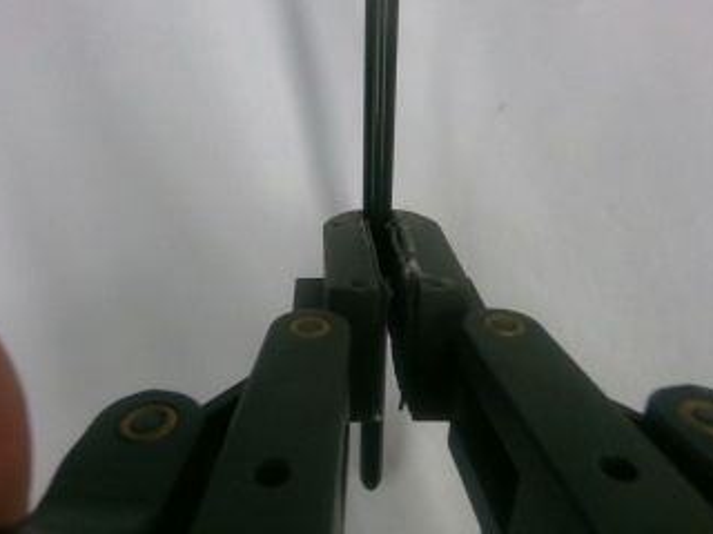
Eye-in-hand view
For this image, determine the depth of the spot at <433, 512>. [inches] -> Roughly 5.2 in from the viewpoint.
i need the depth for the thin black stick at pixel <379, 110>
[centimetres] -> 9.7 cm from the camera.
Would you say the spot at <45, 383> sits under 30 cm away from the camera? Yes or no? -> Yes.
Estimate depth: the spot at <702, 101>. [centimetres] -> About 13.8 cm.
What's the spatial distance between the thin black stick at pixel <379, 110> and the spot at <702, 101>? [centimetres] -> Just about 10.2 cm.
